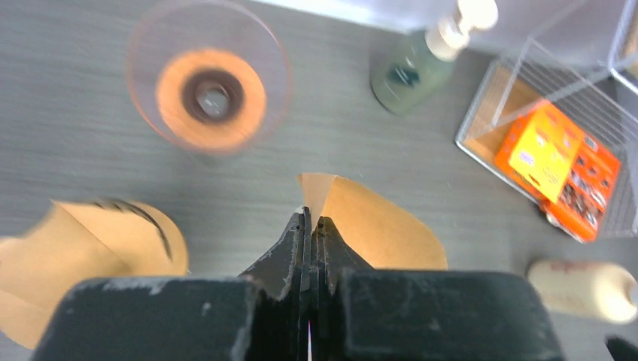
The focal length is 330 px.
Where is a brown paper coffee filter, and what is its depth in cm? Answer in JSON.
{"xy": [222, 134], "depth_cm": 31.0}
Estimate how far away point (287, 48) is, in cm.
50.6
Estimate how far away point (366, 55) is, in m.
0.541
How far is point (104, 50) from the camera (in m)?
0.435
